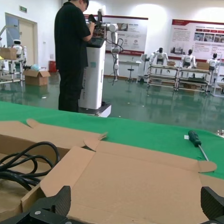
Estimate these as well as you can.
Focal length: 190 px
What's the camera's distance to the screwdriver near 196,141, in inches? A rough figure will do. 24
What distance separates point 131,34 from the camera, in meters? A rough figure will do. 6.35
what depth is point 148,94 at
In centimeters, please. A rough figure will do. 509
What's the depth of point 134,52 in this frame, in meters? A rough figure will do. 6.46
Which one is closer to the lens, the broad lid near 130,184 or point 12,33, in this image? broad lid near 130,184
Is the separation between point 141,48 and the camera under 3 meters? No.
